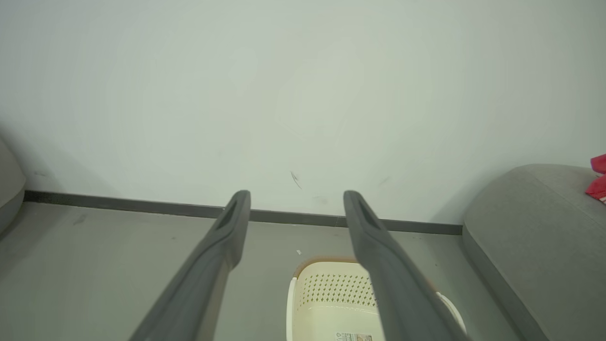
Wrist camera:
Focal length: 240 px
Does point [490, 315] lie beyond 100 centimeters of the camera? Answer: No.
